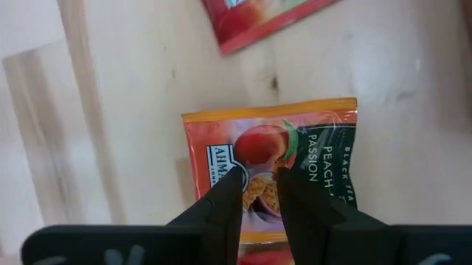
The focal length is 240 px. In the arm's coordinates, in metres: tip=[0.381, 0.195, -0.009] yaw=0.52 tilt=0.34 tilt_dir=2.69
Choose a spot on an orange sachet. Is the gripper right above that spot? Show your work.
Orange sachet: at (273, 165)
Going straight down, the gripper lands at: (260, 174)
Offset right in the image ≈ 0.006 m
Offset up in the image ≈ 0.006 m
Image right, in the arm's axes = (cos(yaw), sin(yaw)) = (cos(0.52), sin(0.52)) = (0.868, 0.497)
Image up, in the arm's axes = (-sin(yaw), cos(yaw)) = (-0.497, 0.868)
Move = offset right * image right + offset up * image up = 0.006 * (0.868, 0.497) + 0.006 * (-0.497, 0.868) = (0.002, 0.008) m
Goal = tip + move = (0.381, 0.195) + (0.002, 0.008) = (0.383, 0.203) m
Distance to move = sqrt(0.002^2 + 0.008^2) = 0.008 m
Lined up (within 0.02 m)? 0.008 < 0.02, so yes
